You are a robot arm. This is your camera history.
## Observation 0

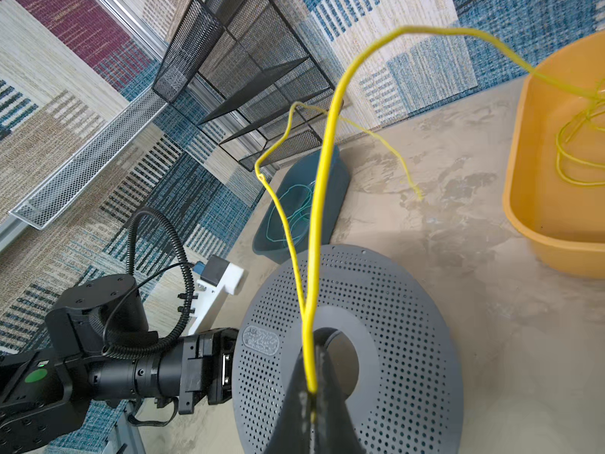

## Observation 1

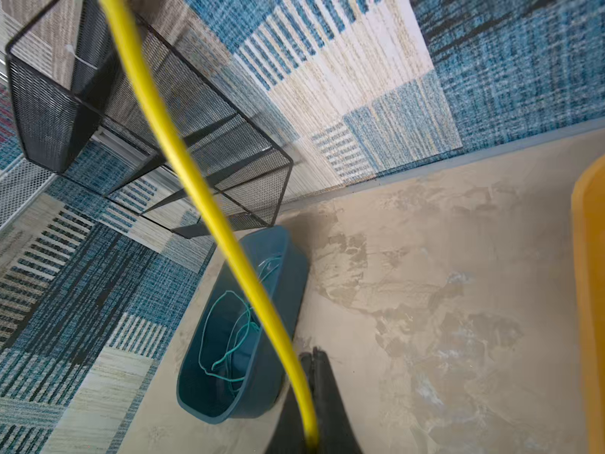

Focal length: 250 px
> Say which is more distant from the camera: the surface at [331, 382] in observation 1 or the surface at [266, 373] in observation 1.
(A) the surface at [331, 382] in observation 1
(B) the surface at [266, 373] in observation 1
B
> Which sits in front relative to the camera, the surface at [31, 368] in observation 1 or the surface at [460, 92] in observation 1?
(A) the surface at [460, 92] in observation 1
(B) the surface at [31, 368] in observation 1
A
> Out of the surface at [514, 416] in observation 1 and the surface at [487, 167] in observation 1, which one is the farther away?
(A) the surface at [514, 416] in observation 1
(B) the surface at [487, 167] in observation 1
B
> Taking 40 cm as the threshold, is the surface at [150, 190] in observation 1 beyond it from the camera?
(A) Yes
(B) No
A
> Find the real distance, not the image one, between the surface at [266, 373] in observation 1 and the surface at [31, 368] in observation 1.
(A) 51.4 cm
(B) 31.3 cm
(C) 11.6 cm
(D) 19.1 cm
A
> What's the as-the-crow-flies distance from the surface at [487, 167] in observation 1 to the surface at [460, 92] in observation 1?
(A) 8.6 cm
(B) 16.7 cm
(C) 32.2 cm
A
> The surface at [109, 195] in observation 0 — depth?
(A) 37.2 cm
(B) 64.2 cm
B
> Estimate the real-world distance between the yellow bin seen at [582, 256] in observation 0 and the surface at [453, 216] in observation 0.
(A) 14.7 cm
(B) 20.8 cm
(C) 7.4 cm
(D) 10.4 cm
A
